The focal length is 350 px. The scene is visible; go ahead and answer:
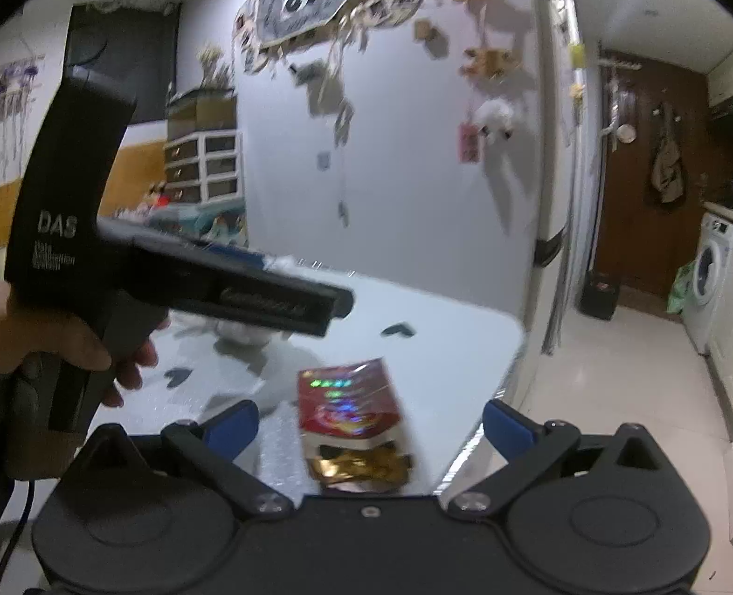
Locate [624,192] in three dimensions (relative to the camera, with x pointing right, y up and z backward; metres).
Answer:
(1.953, 0.837, -2.021)

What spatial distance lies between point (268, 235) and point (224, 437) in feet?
4.38

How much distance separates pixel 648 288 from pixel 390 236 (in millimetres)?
2441

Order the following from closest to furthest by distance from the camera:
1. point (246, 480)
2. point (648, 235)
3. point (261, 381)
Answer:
point (246, 480), point (261, 381), point (648, 235)

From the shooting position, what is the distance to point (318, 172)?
1095 mm

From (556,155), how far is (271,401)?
81.4 cm

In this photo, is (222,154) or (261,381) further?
(222,154)

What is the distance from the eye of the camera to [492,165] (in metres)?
0.76

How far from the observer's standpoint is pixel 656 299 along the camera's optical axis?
206.1cm

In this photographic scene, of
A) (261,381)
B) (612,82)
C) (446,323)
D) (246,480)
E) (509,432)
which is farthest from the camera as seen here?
(612,82)

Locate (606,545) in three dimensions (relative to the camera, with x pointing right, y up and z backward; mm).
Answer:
(38, -39, -34)

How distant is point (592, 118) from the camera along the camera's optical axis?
5.940 feet

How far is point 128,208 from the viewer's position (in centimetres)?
135.1

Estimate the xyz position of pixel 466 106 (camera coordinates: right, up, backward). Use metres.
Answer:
(0.240, 0.473, -0.736)

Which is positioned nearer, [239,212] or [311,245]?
[311,245]

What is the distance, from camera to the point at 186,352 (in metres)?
0.28

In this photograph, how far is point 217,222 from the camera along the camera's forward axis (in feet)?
4.29

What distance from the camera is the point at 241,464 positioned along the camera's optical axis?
6.57 inches

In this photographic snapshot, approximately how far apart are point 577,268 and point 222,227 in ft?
7.39

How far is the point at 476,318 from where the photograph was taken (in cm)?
31.7

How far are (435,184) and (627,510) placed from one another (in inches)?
35.51

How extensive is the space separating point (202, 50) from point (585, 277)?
8.269ft

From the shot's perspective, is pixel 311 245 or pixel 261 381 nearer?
pixel 261 381
